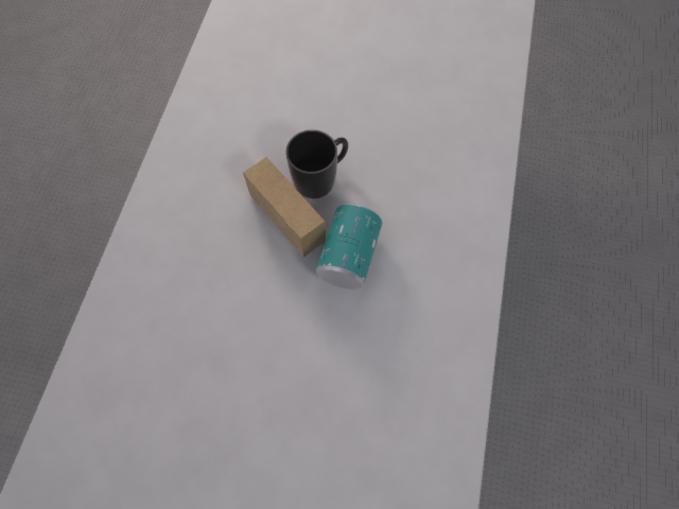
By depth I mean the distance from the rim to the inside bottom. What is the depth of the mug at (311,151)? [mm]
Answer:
83
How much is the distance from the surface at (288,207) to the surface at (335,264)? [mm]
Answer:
115
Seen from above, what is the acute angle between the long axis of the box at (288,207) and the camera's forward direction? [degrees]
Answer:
39
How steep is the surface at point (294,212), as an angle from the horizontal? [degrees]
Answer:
0
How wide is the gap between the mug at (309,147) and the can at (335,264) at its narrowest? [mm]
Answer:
45
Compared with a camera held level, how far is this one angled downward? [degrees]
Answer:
68
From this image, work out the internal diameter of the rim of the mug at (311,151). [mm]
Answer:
72
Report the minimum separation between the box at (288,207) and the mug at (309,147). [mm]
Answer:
14
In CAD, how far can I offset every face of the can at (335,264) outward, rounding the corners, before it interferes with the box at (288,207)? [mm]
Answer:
5
